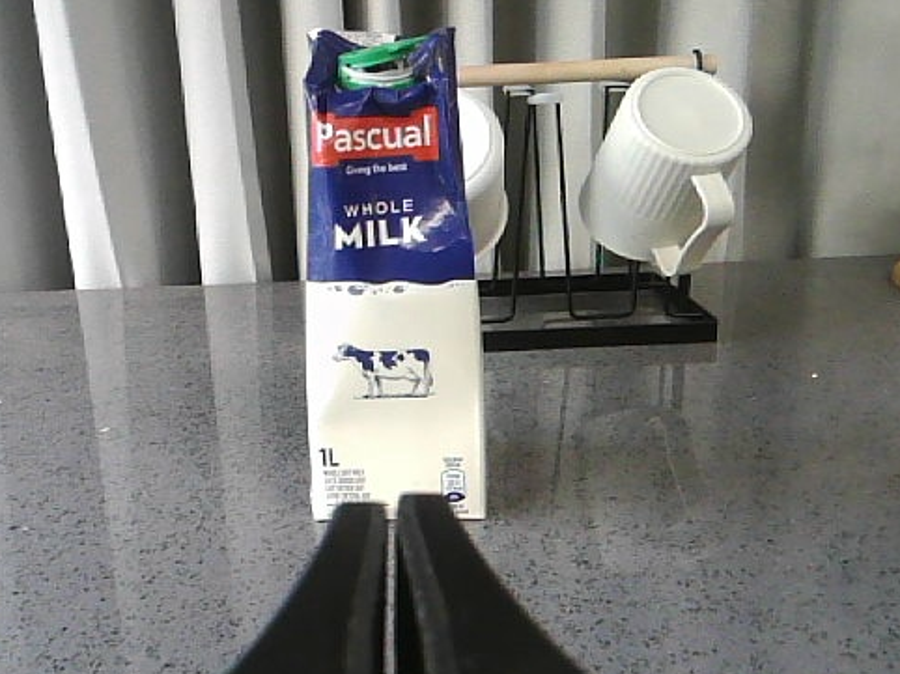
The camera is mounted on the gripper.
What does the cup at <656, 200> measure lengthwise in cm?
It's about 11.9 cm long.

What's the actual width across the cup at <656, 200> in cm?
8.1 cm wide.

